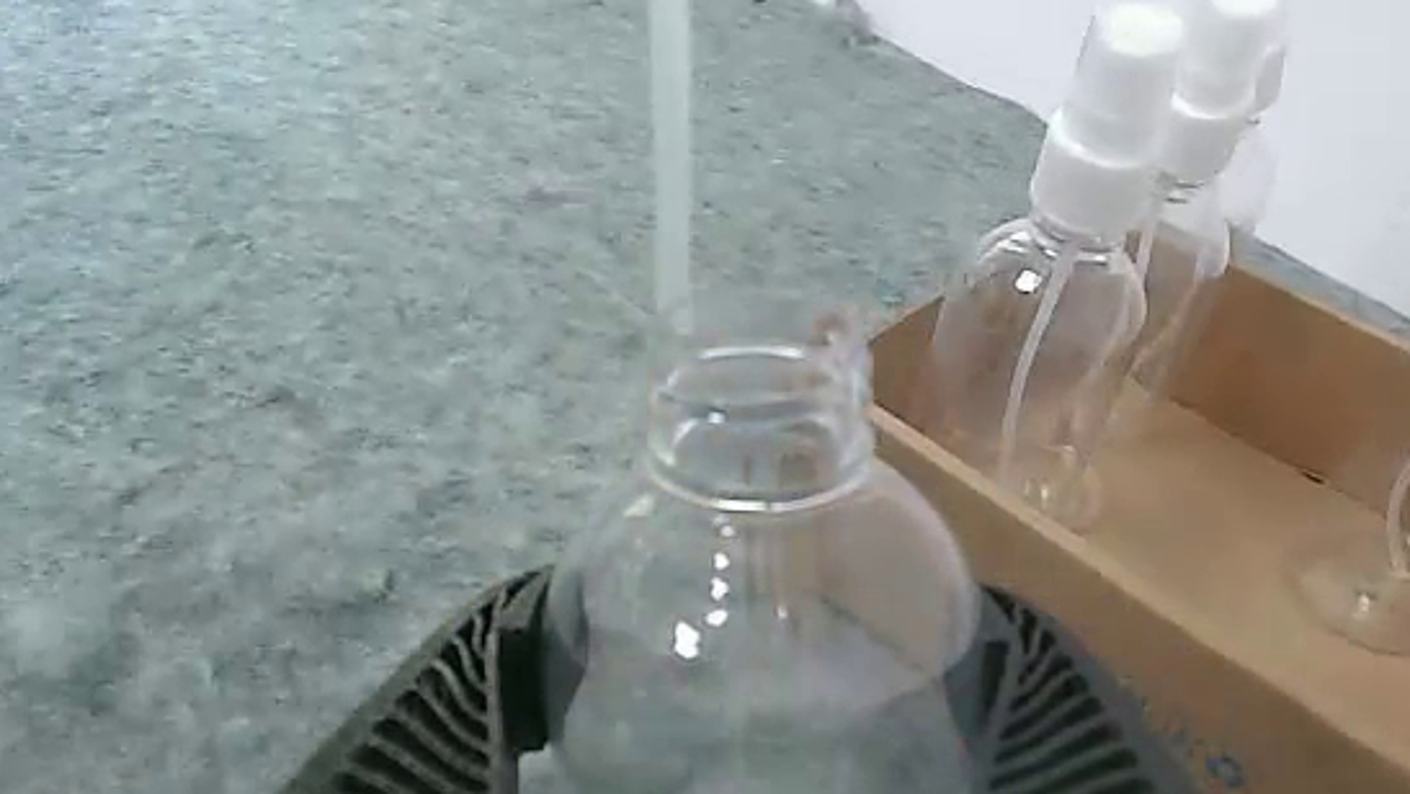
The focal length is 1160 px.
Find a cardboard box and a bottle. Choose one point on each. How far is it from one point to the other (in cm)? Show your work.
Cardboard box: pixel (1357, 772), depth ~ 22.3 cm
Bottle: pixel (756, 766), depth ~ 10.8 cm
Offset in the image plane ~ 11.8 cm
Depth offset = 22.3 - 10.8 = 11.5 cm
Total distance = sqrt(offset in the image plane**2 + depth offset**2) = sqrt(11.8**2 + 11.5**2) = 16.5 cm
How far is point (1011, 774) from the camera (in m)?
0.10
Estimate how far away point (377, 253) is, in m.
0.36
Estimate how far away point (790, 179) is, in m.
0.45
